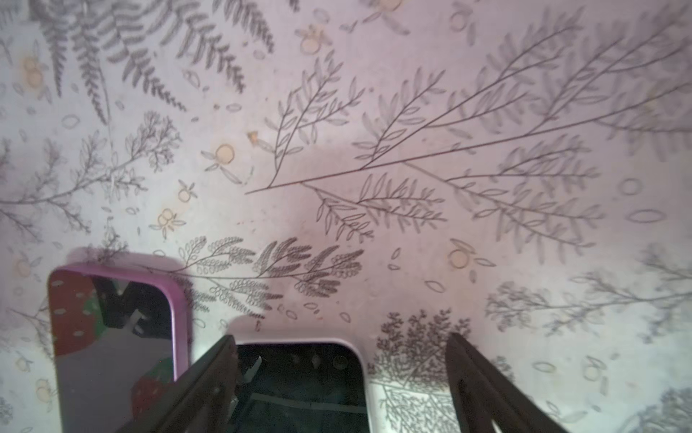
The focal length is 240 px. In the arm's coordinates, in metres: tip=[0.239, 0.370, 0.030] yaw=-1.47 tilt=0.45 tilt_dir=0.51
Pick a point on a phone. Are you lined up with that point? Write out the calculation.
Phone: at (119, 311)
Going straight down, the gripper lands at: (341, 341)
Offset right in the image ≈ -0.103 m
Offset up in the image ≈ 0.004 m
Image right, in the arm's axes = (cos(yaw), sin(yaw)) = (cos(-1.47), sin(-1.47)) = (0.101, -0.995)
Image up, in the arm's axes = (-sin(yaw), cos(yaw)) = (0.995, 0.101)
Move = offset right × image right + offset up × image up = -0.103 × (0.101, -0.995) + 0.004 × (0.995, 0.101) = (-0.006, 0.103) m
Target = tip + move = (0.239, 0.370) + (-0.006, 0.103) = (0.233, 0.473) m
Length of the move = √((-0.006)² + 0.103²) = 0.103 m
Lined up (within 0.02 m)? 0.103 ≥ 0.02, so no
